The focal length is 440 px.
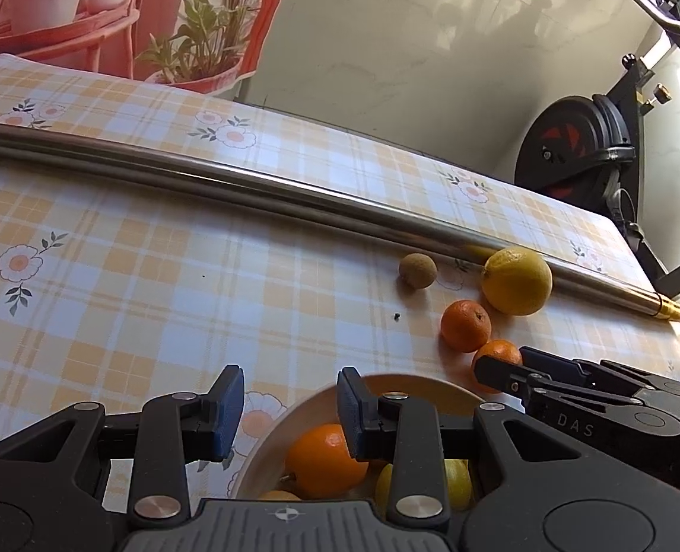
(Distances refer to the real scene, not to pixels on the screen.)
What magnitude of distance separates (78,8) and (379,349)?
0.669 m

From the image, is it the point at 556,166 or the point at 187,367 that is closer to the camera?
the point at 187,367

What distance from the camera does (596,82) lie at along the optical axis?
4.520 ft

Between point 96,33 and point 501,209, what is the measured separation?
0.679 metres

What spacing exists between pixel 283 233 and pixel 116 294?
13.3cm

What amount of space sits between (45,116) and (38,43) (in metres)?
0.317

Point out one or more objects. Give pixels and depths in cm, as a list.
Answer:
- bowl (421, 384): 25.0 cm

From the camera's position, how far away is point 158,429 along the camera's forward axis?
0.266ft

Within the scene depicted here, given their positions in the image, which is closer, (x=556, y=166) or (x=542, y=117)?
(x=556, y=166)

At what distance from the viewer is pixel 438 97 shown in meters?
1.421

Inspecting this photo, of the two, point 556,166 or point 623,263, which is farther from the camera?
point 556,166

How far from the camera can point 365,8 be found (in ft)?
3.852

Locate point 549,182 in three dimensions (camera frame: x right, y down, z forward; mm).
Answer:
(658, -285, 1253)

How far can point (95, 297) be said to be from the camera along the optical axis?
23.6cm

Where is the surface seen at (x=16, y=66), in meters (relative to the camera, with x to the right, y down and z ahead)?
(-0.363, -0.245, 0.368)

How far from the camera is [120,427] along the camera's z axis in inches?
3.35

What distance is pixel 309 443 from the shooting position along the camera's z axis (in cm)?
19.5

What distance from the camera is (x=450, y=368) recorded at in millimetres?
302
